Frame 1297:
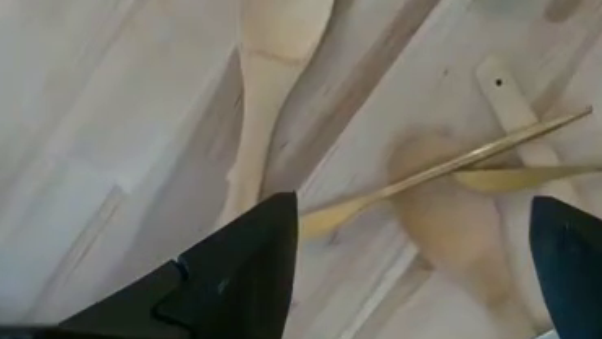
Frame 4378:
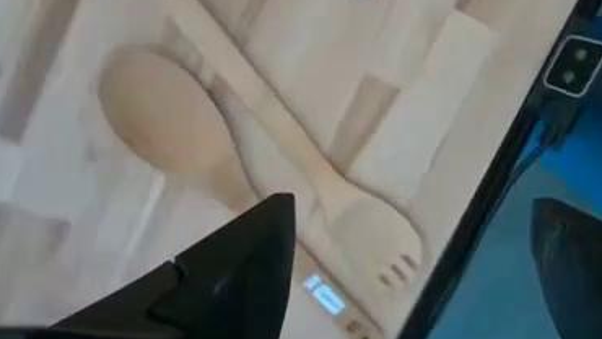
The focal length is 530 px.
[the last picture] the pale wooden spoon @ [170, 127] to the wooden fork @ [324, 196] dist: 119 mm
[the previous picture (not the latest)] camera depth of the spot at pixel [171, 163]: 360 mm
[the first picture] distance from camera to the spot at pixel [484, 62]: 321 mm
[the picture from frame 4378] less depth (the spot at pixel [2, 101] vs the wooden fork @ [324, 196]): The spot at pixel [2, 101]
